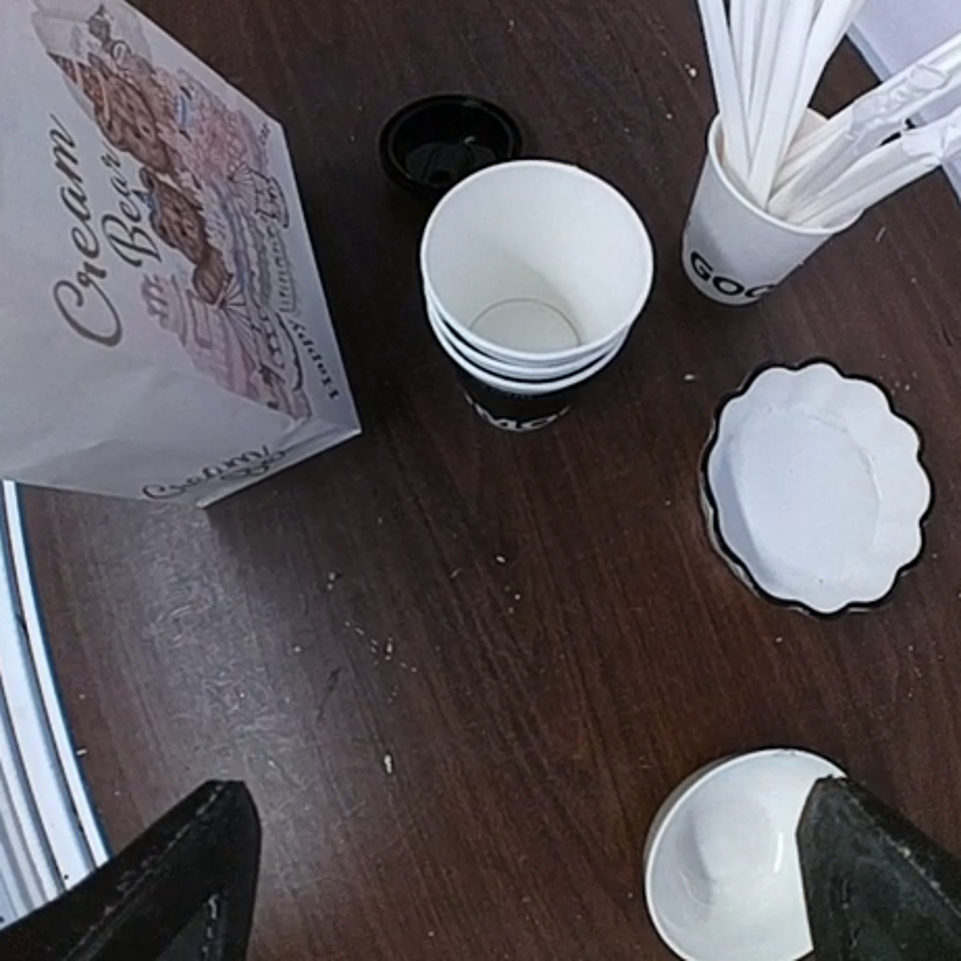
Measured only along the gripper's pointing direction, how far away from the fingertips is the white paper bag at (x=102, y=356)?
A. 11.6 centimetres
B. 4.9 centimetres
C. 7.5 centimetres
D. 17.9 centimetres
A
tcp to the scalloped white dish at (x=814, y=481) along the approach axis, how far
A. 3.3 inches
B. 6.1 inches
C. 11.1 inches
C
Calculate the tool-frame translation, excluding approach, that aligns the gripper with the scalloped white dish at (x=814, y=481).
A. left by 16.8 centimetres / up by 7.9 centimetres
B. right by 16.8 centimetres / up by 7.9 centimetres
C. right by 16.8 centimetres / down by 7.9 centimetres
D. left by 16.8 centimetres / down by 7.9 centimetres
C
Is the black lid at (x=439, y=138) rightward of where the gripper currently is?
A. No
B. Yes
A
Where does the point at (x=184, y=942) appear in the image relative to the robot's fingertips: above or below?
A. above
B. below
B
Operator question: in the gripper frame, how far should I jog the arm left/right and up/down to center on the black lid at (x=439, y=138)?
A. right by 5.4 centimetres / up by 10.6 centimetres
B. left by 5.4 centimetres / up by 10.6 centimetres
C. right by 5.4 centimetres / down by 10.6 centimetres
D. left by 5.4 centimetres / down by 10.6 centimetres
B
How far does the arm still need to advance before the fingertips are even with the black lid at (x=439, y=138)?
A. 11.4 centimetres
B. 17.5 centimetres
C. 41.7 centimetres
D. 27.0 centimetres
C
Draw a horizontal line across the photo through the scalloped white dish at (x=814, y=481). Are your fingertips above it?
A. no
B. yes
A
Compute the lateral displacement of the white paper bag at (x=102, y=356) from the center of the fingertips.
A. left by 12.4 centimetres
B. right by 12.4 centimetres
A
